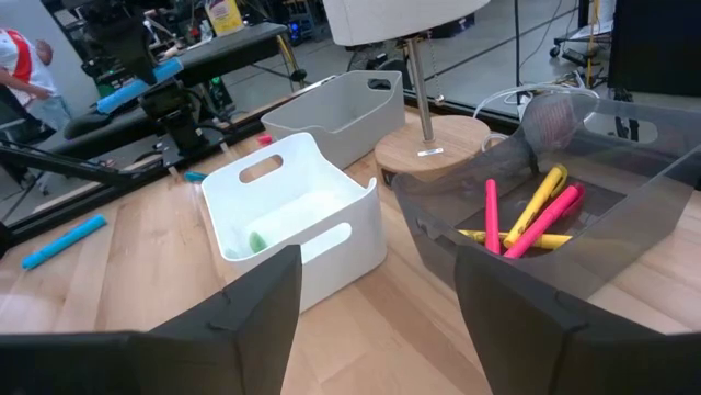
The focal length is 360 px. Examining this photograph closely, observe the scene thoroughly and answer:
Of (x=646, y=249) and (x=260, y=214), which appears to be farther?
(x=260, y=214)

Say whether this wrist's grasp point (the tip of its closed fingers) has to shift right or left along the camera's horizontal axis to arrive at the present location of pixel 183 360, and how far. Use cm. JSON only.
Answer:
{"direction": "left", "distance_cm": 3.0}

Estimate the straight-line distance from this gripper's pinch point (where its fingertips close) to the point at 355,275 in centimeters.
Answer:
21.5

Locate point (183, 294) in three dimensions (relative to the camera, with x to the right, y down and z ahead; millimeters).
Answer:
(-178, 103, 382)

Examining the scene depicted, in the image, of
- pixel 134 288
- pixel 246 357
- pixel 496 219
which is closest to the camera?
pixel 246 357

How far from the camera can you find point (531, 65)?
9.548 feet

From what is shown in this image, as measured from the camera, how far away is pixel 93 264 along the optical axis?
0.493 meters

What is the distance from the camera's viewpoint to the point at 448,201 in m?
0.352

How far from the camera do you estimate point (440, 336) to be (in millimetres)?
256

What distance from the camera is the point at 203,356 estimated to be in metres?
0.046

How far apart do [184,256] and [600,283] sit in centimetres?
43.0

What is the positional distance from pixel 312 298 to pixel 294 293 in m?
0.224

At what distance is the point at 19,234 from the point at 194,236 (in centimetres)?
42.7

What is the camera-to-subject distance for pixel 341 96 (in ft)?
2.016

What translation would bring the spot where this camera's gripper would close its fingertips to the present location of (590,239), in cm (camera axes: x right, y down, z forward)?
(13.5, 0.6, 9.9)

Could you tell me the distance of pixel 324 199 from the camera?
1.466 ft

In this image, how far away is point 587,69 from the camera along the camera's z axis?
229.6 cm

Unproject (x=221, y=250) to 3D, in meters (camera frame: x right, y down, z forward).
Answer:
(-0.098, 0.040, 0.278)

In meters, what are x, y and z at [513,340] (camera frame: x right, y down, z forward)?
(0.036, 0.031, 0.076)

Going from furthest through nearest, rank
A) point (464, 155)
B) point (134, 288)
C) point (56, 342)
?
point (134, 288) → point (464, 155) → point (56, 342)

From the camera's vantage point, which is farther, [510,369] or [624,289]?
[624,289]

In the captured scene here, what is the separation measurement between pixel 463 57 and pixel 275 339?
4042 mm

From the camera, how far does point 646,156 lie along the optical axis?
0.283 metres

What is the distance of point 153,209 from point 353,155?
1.151ft

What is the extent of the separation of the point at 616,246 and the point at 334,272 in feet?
0.670

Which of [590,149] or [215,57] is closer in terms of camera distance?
[590,149]

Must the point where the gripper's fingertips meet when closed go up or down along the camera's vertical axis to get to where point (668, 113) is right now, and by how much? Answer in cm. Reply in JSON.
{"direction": "up", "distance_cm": 8.0}
